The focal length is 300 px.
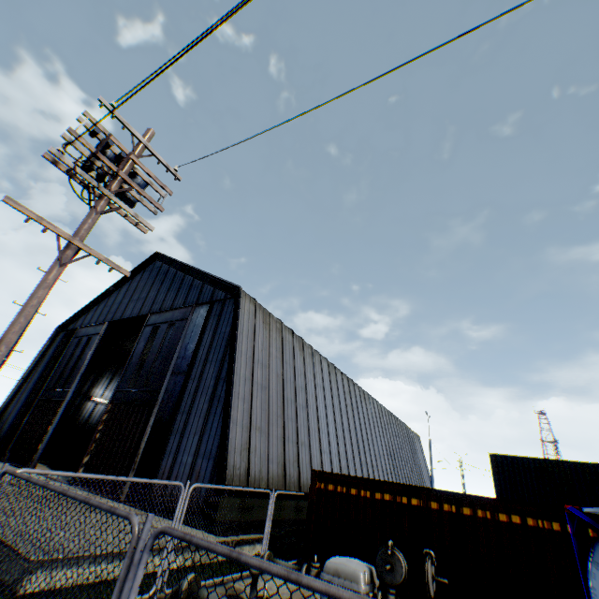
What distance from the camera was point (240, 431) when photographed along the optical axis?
13.2 meters

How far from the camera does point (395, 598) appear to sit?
18.4 ft

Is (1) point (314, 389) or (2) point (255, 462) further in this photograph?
(1) point (314, 389)

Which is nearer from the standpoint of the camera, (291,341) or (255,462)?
(255,462)

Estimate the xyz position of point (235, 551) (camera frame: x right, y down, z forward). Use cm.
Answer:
(-48, 190, 226)

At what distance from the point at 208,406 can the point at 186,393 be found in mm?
1931

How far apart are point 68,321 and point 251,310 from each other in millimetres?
22174

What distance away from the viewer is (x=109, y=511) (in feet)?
10.1

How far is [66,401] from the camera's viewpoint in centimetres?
2105

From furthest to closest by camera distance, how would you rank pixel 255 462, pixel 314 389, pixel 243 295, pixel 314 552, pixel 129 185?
pixel 314 389 → pixel 243 295 → pixel 255 462 → pixel 314 552 → pixel 129 185

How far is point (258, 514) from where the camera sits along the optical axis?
502 inches

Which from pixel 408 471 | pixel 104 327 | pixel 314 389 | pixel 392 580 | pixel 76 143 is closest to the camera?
pixel 392 580

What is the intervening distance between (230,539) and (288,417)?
7.12 metres

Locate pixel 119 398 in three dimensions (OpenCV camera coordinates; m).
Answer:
(-10.83, 5.93, 18.00)

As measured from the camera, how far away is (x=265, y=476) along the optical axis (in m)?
13.6

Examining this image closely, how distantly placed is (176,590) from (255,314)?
13742 mm

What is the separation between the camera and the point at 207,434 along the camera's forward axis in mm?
13469

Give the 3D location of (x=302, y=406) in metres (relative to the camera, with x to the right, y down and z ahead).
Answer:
(0.21, 6.76, 18.89)

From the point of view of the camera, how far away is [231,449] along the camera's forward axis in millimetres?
12367

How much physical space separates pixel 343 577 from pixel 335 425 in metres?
16.9

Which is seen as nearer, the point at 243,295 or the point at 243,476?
the point at 243,476

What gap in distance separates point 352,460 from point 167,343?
52.8 feet

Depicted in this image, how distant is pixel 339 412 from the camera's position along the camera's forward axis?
23797mm
